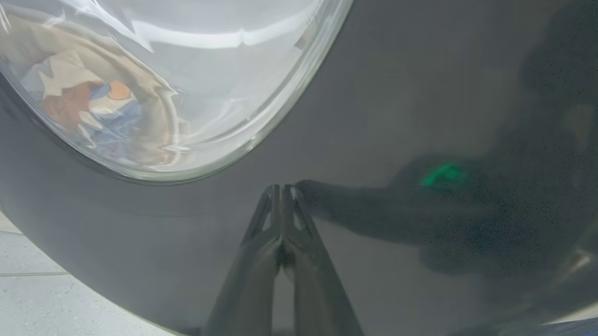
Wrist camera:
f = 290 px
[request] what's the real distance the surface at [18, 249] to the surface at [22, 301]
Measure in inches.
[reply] 3.2 in
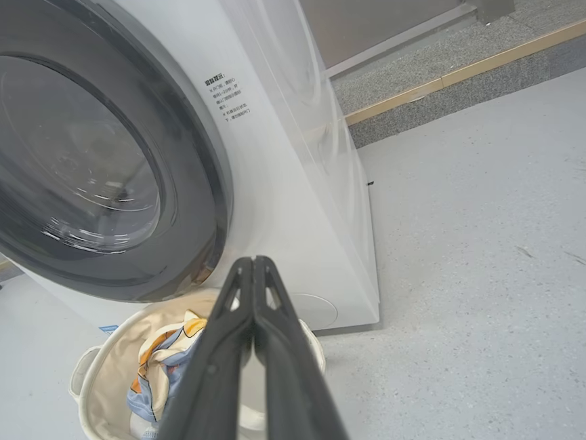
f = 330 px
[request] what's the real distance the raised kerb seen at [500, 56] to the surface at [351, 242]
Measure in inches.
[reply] 29.5 in
